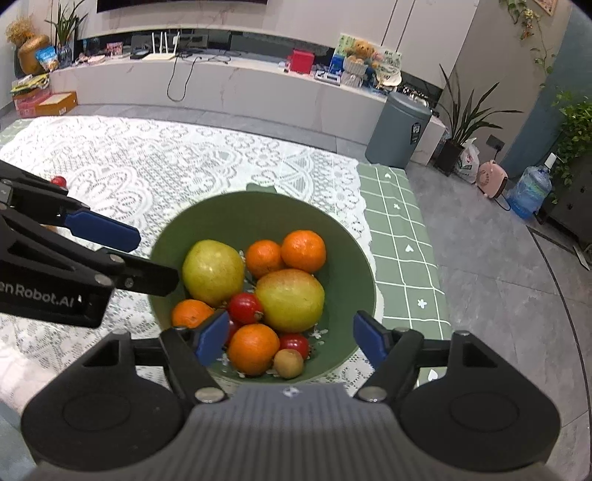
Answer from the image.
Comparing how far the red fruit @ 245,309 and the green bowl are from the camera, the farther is the green bowl.
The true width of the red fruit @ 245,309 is 3.3cm.
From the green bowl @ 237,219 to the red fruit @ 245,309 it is 10.5cm.
